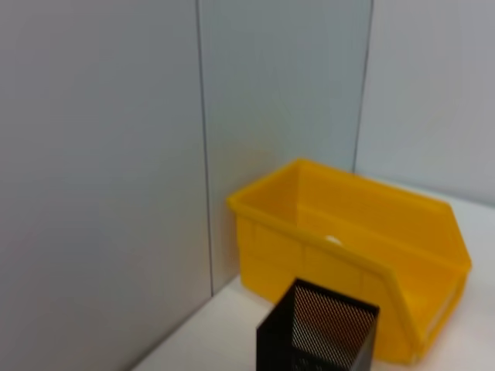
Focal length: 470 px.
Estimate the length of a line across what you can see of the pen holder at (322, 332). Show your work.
Physical span ≈ 8.5 cm
Edge pixels: (260, 325), (376, 325)
Span in pixels = 376 - 260 = 116 px
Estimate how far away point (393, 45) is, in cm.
72.4
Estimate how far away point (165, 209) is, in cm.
43.2
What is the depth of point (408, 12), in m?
0.694
